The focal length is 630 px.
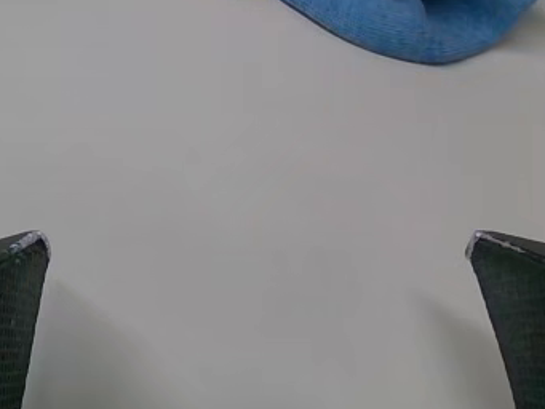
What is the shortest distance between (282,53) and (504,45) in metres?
0.070

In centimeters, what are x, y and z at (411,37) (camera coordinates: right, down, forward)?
(3.9, -4.7, 18.1)

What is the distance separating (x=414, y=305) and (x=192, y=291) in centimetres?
4.3

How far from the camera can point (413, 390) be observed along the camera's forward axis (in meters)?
0.113

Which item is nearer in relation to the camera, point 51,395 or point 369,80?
point 51,395

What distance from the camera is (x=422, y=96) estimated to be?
171mm

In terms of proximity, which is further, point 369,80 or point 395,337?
point 369,80

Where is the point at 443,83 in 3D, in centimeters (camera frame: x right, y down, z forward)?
(4.7, -3.3, 17.7)

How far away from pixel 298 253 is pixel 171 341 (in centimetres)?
3.2

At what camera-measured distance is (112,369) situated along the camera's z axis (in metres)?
0.106

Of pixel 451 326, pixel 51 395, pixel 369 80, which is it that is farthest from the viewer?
pixel 369 80

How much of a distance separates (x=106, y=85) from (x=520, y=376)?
109mm

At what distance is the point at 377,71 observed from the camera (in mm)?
175

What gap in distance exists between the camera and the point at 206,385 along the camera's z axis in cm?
10.8

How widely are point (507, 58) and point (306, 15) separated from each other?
0.198 ft

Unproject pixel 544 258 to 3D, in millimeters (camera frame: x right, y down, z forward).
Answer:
(36, 7, 88)

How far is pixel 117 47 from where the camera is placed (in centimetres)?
16.2

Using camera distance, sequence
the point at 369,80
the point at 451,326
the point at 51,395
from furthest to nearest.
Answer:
1. the point at 369,80
2. the point at 451,326
3. the point at 51,395

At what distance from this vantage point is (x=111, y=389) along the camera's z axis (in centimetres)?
10.3

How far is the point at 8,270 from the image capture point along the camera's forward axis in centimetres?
8.3

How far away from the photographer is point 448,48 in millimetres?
182

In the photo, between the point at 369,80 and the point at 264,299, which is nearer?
the point at 264,299
